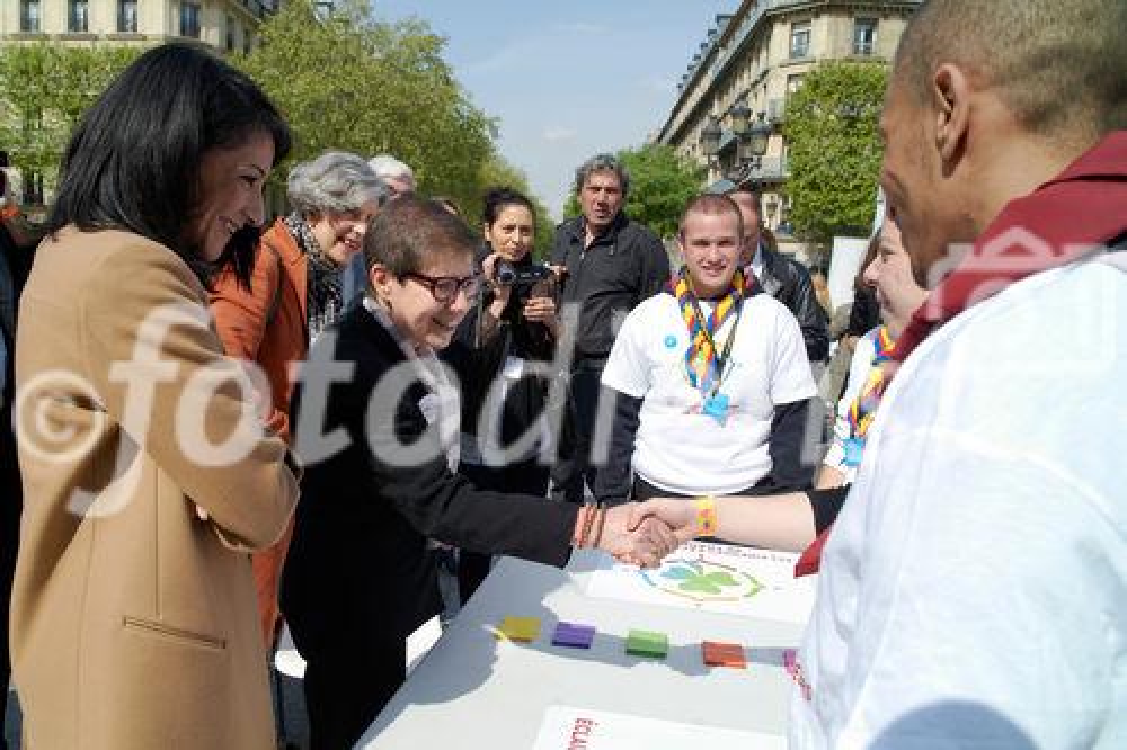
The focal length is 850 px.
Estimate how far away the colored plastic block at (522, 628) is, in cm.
187.3
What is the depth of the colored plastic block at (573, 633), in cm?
185.0
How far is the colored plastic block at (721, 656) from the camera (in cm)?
178.4
